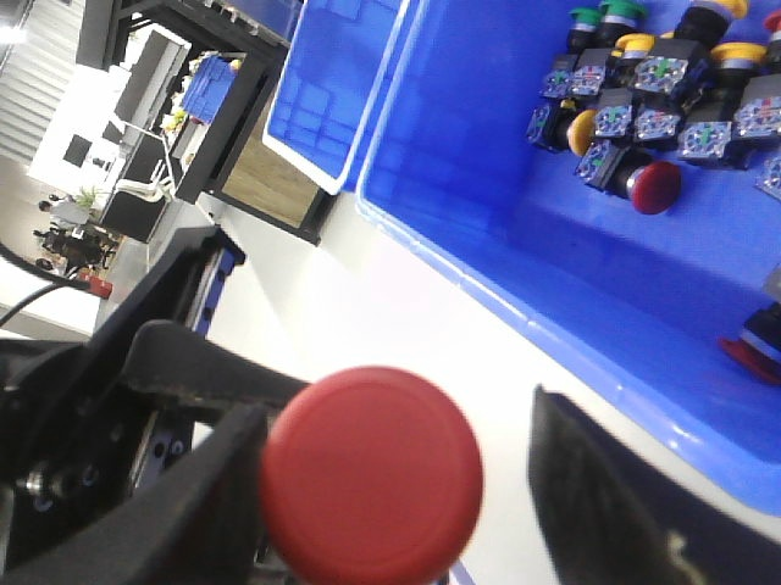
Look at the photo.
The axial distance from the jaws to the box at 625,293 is 32 cm.
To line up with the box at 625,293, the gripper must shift right.
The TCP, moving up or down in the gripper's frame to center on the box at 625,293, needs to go 10 cm down.
